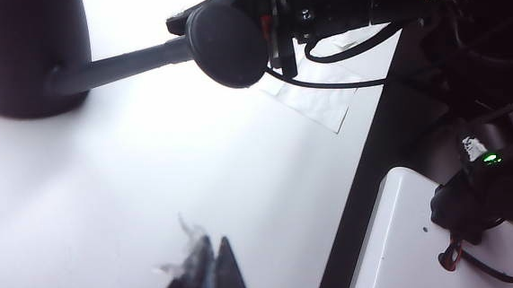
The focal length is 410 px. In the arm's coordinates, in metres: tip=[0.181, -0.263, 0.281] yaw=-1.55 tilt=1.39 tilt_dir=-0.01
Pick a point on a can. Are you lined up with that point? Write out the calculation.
Can: at (12, 8)
Going straight down, the gripper lands: below the picture
Gap right in the picture ~ -0.173 m
Gap up in the picture ~ 0.252 m
Picture right, in the arm's axes = (cos(yaw), sin(yaw)) = (cos(-1.55), sin(-1.55)) = (0.021, -1.000)
Picture up, in the arm's axes = (-sin(yaw), cos(yaw)) = (1.000, 0.021)
Move = gap right * picture right + gap up * picture up = -0.173 * (0.021, -1.000) + 0.252 * (1.000, 0.021) = (0.248, 0.178) m
Target = tip + move = (0.181, -0.263) + (0.248, 0.178) = (0.429, -0.085) m
Length of the move = sqrt(0.248**2 + 0.178**2) = 0.305 m
Lined up (within 0.02 m)? 0.305 >= 0.02, so no
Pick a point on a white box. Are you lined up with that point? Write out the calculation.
White box: at (406, 232)
Going straight down, the gripper lands: below the picture
Gap right in the picture ~ 0.233 m
Gap up in the picture ~ 0.194 m
Picture right, in the arm's axes = (cos(yaw), sin(yaw)) = (cos(-1.55), sin(-1.55)) = (0.021, -1.000)
Picture up, in the arm's axes = (-sin(yaw), cos(yaw)) = (1.000, 0.021)
Move = gap right * picture right + gap up * picture up = 0.233 * (0.021, -1.000) + 0.194 * (1.000, 0.021) = (0.199, -0.229) m
Target = tip + move = (0.181, -0.263) + (0.199, -0.229) = (0.380, -0.492) m
Length of the move = sqrt(0.199**2 + (-0.229)**2) = 0.303 m
Lined up (within 0.02 m)? 0.303 >= 0.02, so no
